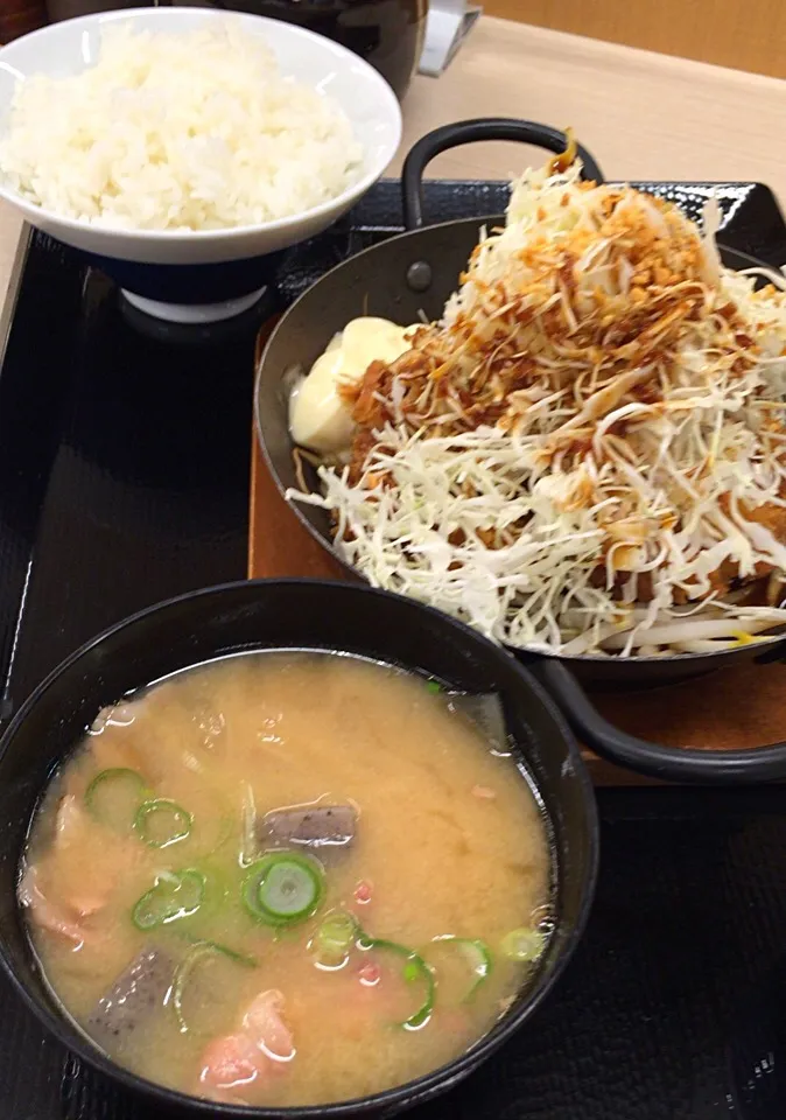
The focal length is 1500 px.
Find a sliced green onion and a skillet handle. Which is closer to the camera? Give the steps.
Sliced green onion: at (408, 974), depth ≈ 31.9 cm
Skillet handle: at (476, 135), depth ≈ 49.6 cm
Compare the depths: 31.9 < 49.6
Closer: sliced green onion
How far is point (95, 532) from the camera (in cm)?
44.5
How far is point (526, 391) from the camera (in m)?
0.42
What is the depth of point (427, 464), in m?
0.43
